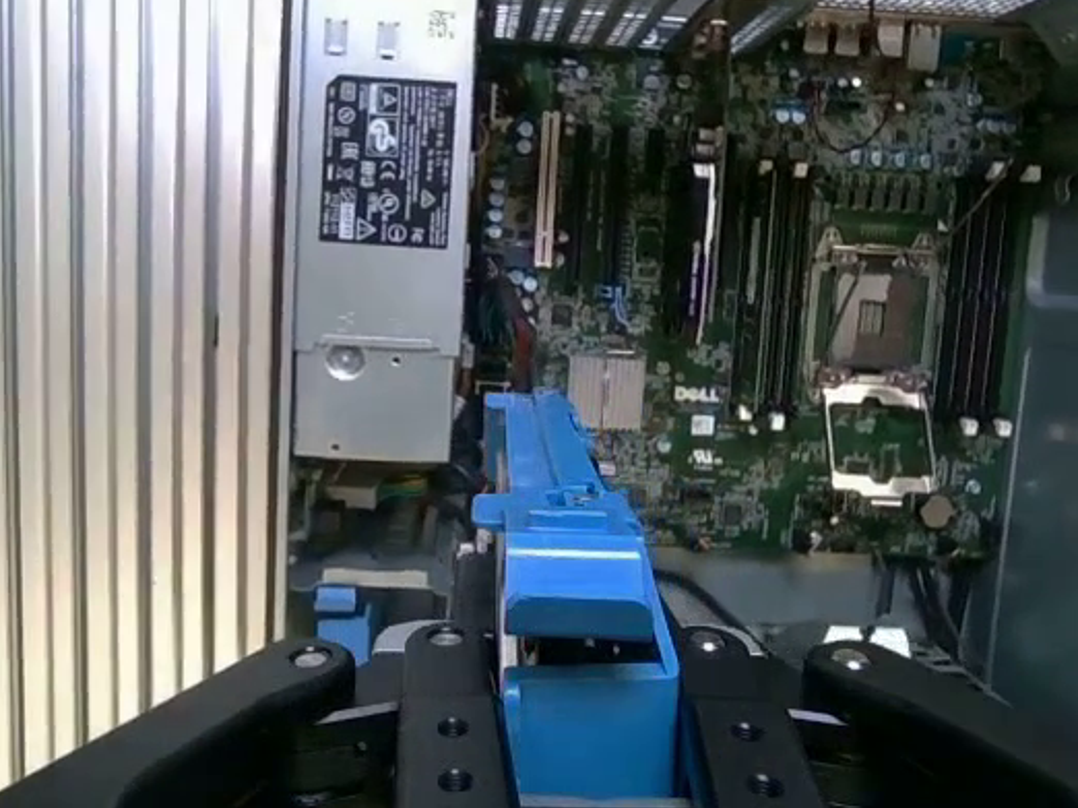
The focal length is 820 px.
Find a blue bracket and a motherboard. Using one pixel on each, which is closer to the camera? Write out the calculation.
Blue bracket: pixel (591, 730), depth ~ 10.4 cm
Motherboard: pixel (756, 257), depth ~ 47.4 cm
Comparison: 10.4 < 47.4
Closer to the camera: blue bracket
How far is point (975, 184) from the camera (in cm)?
47.7
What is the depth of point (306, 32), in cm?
31.5
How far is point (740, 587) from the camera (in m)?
0.508
